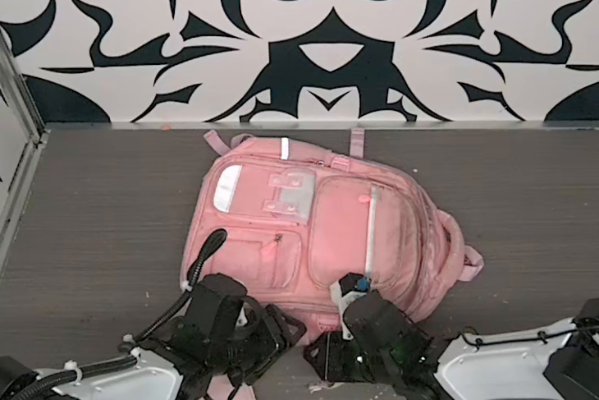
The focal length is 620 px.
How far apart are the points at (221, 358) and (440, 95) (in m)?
0.732
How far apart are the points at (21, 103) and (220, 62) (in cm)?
39.7
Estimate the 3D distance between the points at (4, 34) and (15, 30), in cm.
2.0
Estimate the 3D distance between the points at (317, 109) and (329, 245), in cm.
37.8
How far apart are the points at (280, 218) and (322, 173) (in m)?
0.130
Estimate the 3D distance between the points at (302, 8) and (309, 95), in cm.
20.2
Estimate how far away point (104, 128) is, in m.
1.272
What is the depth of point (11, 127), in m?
1.244
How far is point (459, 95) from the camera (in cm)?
124.0
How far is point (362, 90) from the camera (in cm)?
123.5
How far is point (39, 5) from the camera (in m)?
1.074
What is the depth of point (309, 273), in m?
0.955
